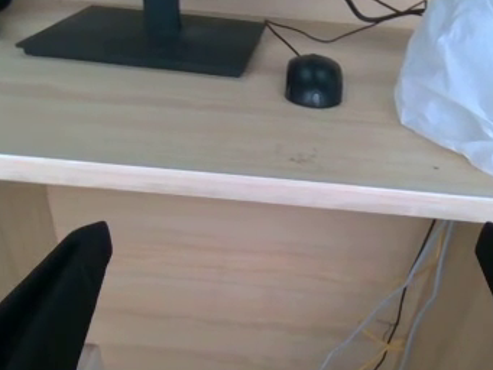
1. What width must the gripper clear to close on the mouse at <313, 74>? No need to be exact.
5 cm
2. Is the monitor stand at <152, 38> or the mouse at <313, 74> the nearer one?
The mouse
